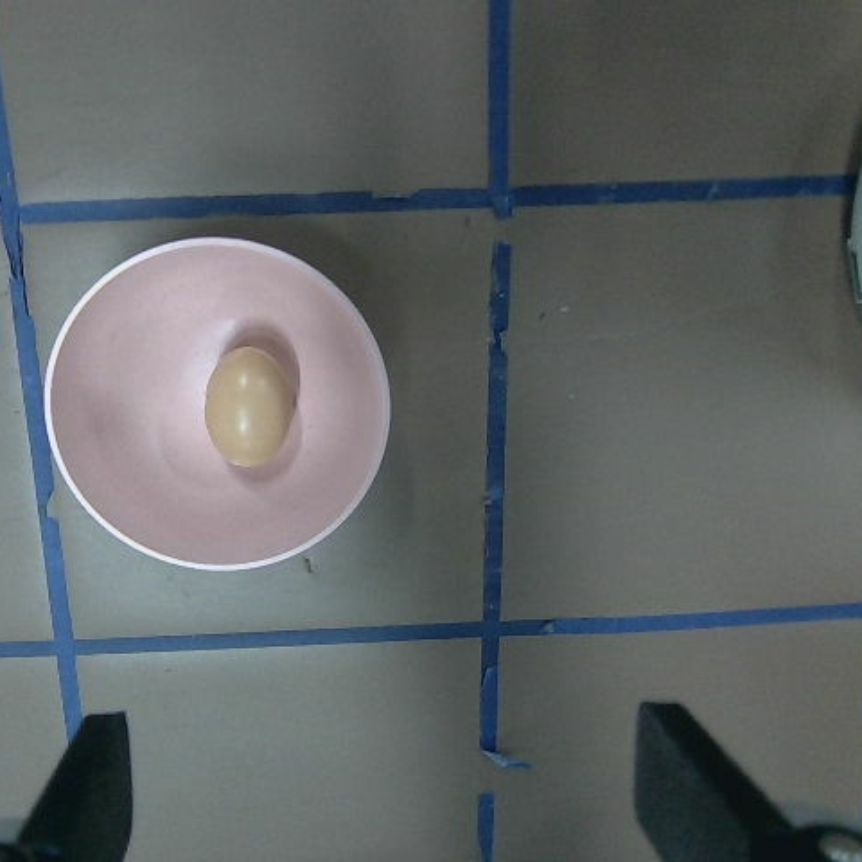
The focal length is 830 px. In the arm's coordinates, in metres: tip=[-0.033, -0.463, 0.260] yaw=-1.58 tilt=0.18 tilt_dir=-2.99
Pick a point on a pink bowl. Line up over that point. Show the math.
Pink bowl: at (137, 351)
Spot straight below the gripper: (320, 397)
Offset right in the image: about -0.090 m
Offset up in the image: about 0.025 m
Image right, in the arm's axes = (cos(yaw), sin(yaw)) = (cos(-1.58), sin(-1.58)) = (-0.009, -1.000)
Image up, in the arm's axes = (-sin(yaw), cos(yaw)) = (1.000, -0.009)
Move = offset right * image right + offset up * image up = -0.090 * (-0.009, -1.000) + 0.025 * (1.000, -0.009) = (0.026, 0.090) m
New position = tip + move = (-0.033, -0.463) + (0.026, 0.090) = (-0.007, -0.373) m
Length of the move = sqrt(0.026^2 + 0.090^2) = 0.094 m
Lined up before moving (within 0.02 m)? 0.094 >= 0.02, so no
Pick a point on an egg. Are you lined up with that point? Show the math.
Egg: at (248, 408)
Spot straight below the gripper: (320, 397)
Offset right in the image: about -0.035 m
Offset up in the image: about 0.002 m
Image right, in the arm's axes = (cos(yaw), sin(yaw)) = (cos(-1.58), sin(-1.58)) = (-0.009, -1.000)
Image up, in the arm's axes = (-sin(yaw), cos(yaw)) = (1.000, -0.009)
Move = offset right * image right + offset up * image up = -0.035 * (-0.009, -1.000) + 0.002 * (1.000, -0.009) = (0.002, 0.035) m
New position = tip + move = (-0.033, -0.463) + (0.002, 0.035) = (-0.031, -0.428) m
Length of the move = sqrt(0.002^2 + 0.035^2) = 0.035 m
Lined up (within 0.02 m)? 0.035 >= 0.02, so no
